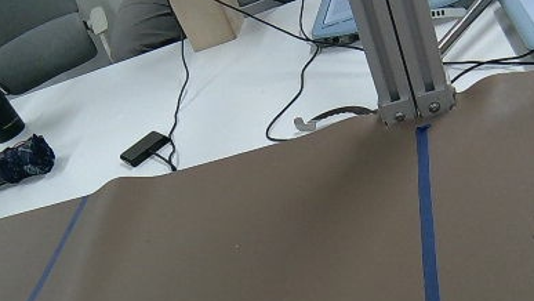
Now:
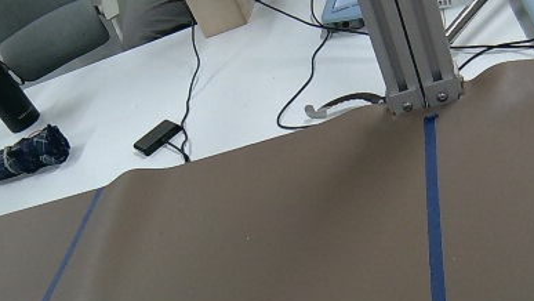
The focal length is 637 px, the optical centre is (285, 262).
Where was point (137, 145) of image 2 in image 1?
[123, 156]
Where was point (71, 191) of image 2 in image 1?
[55, 199]
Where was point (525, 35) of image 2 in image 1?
[514, 52]
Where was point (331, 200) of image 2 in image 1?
[323, 209]
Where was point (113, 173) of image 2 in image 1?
[100, 181]
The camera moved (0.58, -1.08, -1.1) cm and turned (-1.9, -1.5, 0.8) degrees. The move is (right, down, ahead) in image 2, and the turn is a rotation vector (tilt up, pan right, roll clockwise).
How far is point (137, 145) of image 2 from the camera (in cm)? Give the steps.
Match in image 1: (123, 156)
Lens distortion: small
Corrected for the turn = (123, 156) rotated by (1.9, 1.5, -0.8) degrees = (138, 137)
Shift in y = 137 − 145 = -8 px, too small to triangulate
Depth ≈ 95.2 cm
